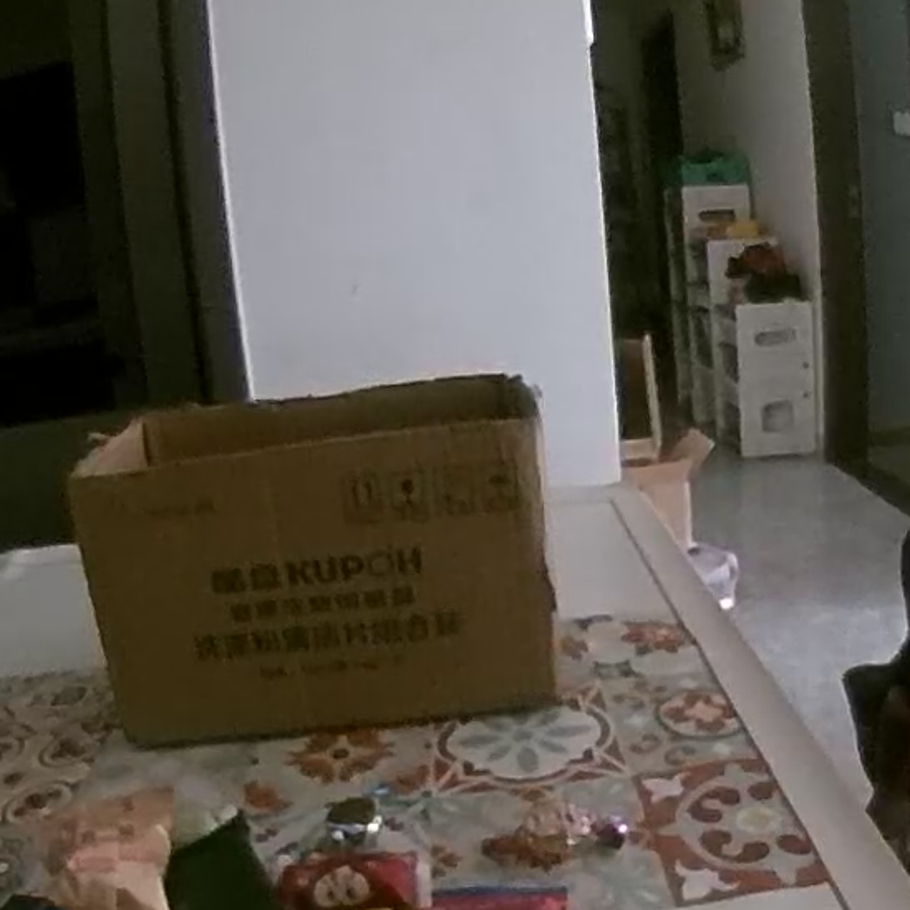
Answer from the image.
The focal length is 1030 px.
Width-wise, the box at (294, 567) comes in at 22.5 cm.
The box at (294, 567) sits 48.0 cm from the camera.
